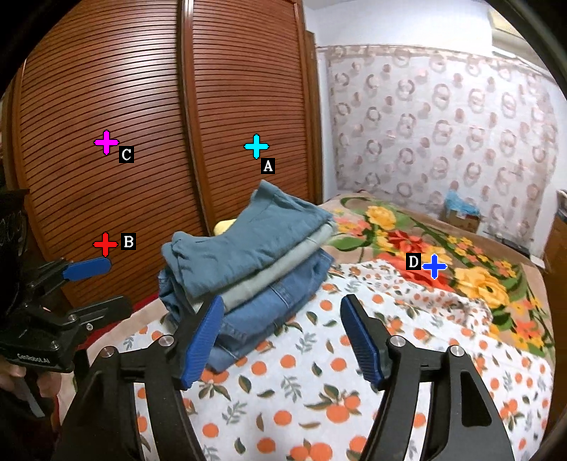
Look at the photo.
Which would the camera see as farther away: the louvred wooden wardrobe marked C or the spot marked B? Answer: The spot marked B
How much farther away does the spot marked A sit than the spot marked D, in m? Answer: 0.237 m
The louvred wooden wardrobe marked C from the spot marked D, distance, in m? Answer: 1.334 m
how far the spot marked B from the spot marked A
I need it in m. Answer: 0.790 m
